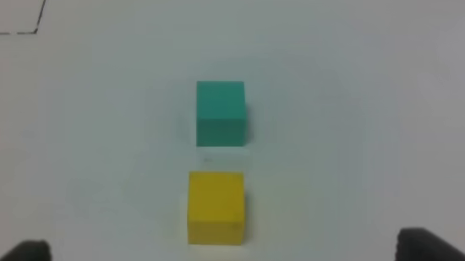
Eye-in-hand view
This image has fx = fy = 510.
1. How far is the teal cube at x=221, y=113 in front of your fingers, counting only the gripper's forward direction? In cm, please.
28
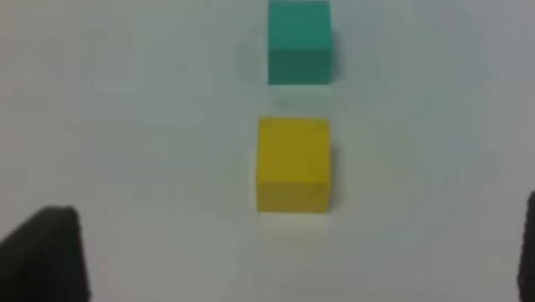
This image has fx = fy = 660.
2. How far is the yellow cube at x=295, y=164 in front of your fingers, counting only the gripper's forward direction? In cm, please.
21
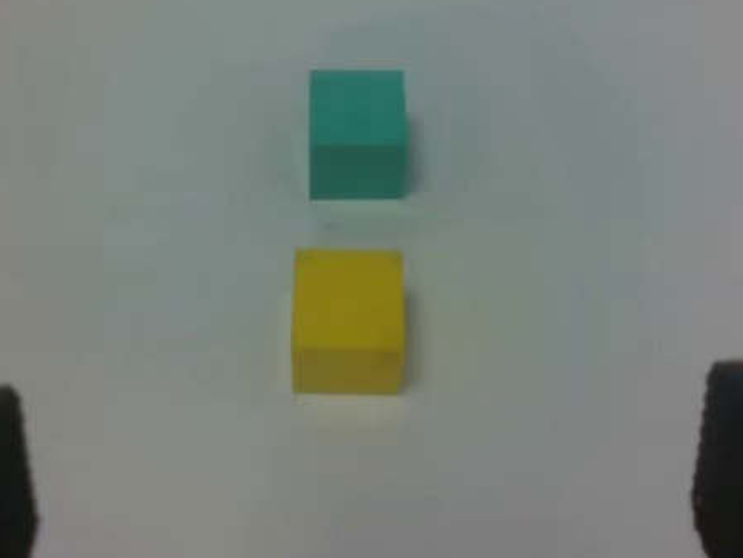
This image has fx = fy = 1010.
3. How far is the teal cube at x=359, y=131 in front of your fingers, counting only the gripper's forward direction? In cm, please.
29
